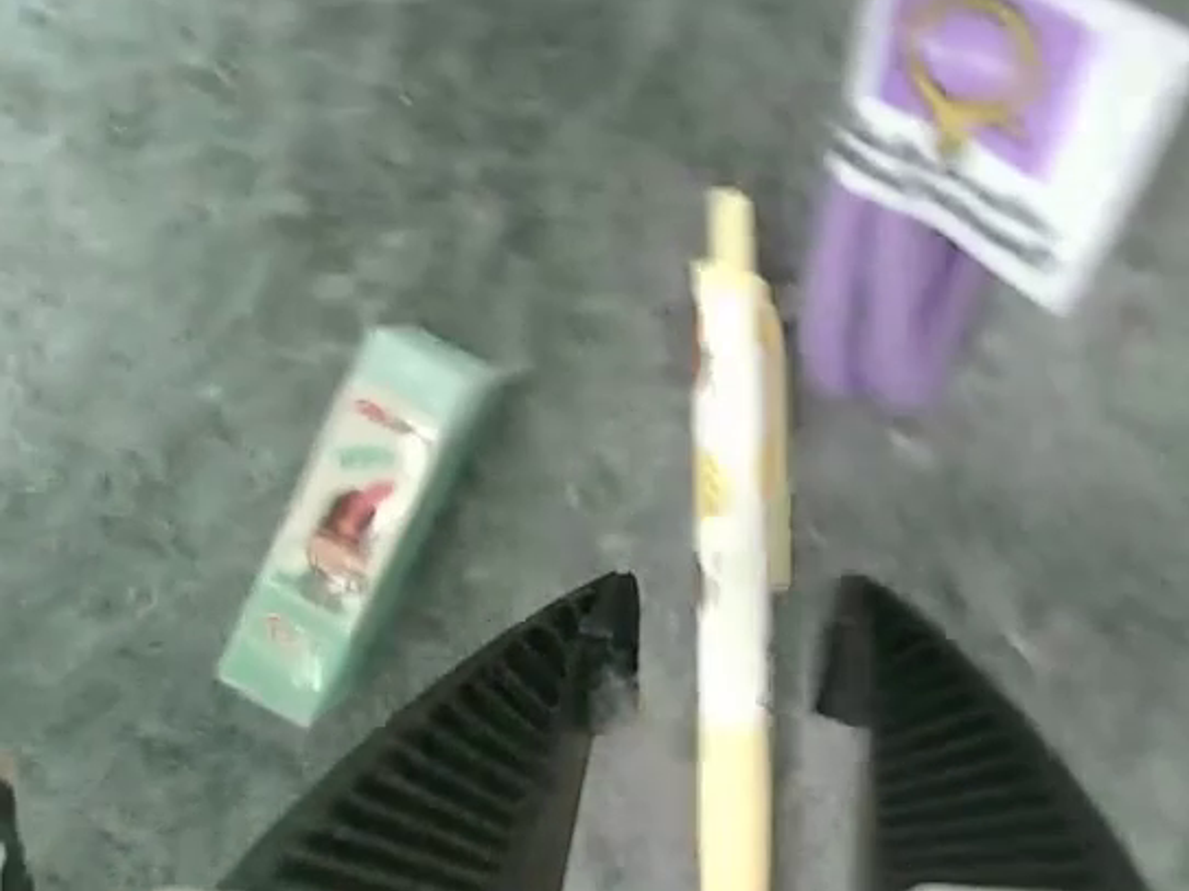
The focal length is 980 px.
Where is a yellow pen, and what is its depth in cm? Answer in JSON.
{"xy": [734, 423], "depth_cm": 14.7}
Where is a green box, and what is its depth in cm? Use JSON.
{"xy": [353, 517], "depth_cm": 15.1}
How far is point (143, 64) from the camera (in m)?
0.156
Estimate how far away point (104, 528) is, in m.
0.163
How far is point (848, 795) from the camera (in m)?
0.161
